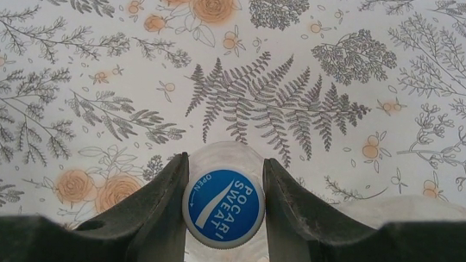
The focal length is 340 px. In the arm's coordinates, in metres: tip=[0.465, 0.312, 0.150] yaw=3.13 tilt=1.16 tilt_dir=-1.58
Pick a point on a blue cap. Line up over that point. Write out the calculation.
Blue cap: at (223, 207)
Going straight down, the gripper lands at: (228, 164)
Offset right in the picture ≈ -0.001 m
Offset up in the picture ≈ -0.019 m
Picture right, in the arm's axes = (cos(yaw), sin(yaw)) = (cos(3.13), sin(3.13)) = (-1.000, 0.012)
Picture up, in the arm's axes = (-sin(yaw), cos(yaw)) = (-0.012, -1.000)
Move = offset right × picture right + offset up × picture up = -0.001 × (-1.000, 0.012) + (-0.019) × (-0.012, -1.000) = (0.001, 0.019) m
Target = tip + move = (0.465, 0.312) + (0.001, 0.019) = (0.466, 0.331) m
Distance to move = √(0.001² + 0.019²) = 0.019 m
Already lined up (within 0.02 m)? 0.019 < 0.02, so yes
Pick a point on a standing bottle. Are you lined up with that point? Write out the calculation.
Standing bottle: at (213, 258)
Going straight down, the gripper lands at: (228, 164)
Offset right in the picture ≈ -0.016 m
Offset up in the picture ≈ -0.051 m
Picture right, in the arm's axes = (cos(yaw), sin(yaw)) = (cos(3.13), sin(3.13)) = (-1.000, 0.012)
Picture up, in the arm's axes = (-sin(yaw), cos(yaw)) = (-0.012, -1.000)
Move = offset right × picture right + offset up × picture up = -0.016 × (-1.000, 0.012) + (-0.051) × (-0.012, -1.000) = (0.017, 0.051) m
Target = tip + move = (0.465, 0.312) + (0.017, 0.051) = (0.482, 0.363) m
Distance to move = √(0.017² + 0.051²) = 0.054 m
Lined up (within 0.02 m)? 0.054 ≥ 0.02, so no
